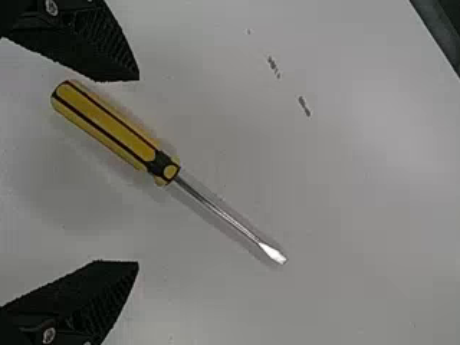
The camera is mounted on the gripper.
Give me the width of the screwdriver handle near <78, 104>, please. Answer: ~19 millimeters
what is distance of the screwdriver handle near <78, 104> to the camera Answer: ~164 millimeters
